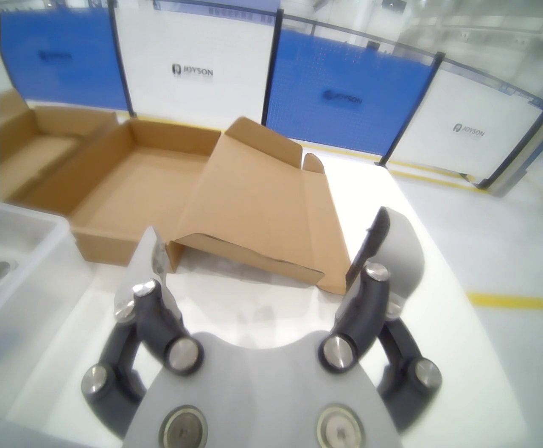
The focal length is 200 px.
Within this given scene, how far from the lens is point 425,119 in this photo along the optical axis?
2.165 metres

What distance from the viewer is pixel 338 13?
1.637 meters

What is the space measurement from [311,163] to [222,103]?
206.1 centimetres

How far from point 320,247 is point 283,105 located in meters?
2.165

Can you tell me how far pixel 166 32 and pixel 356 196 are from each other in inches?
92.48

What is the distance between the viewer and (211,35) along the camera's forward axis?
5.808 ft

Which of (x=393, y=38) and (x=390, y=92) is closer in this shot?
(x=393, y=38)

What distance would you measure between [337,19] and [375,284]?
242.9 cm

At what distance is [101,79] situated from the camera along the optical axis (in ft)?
6.799

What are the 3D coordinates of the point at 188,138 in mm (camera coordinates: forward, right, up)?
(473, -173, 178)

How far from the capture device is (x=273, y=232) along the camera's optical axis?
0.321 m

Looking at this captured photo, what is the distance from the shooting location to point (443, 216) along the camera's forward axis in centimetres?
200.1

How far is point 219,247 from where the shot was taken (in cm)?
23.2

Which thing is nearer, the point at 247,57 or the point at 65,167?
the point at 65,167

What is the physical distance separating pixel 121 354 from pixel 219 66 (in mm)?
2417

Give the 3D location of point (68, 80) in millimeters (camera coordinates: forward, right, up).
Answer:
(2078, -2131, 1484)

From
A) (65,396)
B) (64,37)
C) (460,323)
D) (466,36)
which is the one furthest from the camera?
(64,37)

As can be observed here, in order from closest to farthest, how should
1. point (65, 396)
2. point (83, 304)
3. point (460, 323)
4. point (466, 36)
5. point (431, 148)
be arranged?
point (65, 396)
point (83, 304)
point (460, 323)
point (466, 36)
point (431, 148)

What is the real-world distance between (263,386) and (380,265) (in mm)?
54

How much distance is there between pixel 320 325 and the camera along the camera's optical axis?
0.853 ft

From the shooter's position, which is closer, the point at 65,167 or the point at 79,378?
the point at 79,378

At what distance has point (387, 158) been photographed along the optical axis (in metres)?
2.461

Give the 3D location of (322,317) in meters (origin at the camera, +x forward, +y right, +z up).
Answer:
(0.267, 0.078, -0.135)
